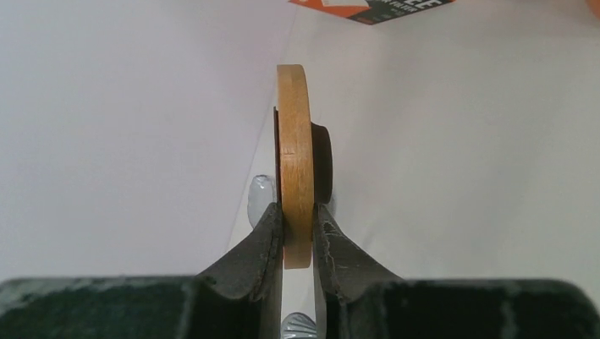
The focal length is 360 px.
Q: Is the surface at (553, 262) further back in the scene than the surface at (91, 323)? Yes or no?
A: yes
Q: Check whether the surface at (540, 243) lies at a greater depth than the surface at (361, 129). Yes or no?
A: no
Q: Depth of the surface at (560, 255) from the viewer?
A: 27.1 cm
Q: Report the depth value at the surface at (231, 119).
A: 67.8 cm
